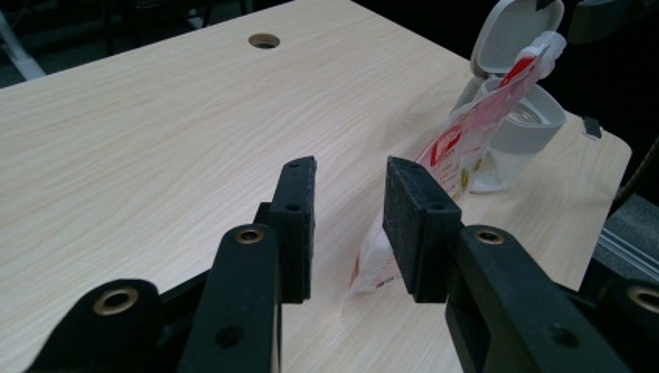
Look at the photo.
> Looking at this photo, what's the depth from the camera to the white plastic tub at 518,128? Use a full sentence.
In camera coordinates, the white plastic tub at 518,128 has a depth of 0.312 metres.
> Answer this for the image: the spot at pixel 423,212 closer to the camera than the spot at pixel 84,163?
Yes.
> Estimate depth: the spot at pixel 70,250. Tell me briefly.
The depth of the spot at pixel 70,250 is 0.274 metres.
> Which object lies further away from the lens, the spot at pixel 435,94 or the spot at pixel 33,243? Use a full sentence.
Of the spot at pixel 435,94 and the spot at pixel 33,243, the camera is farther from the spot at pixel 435,94.
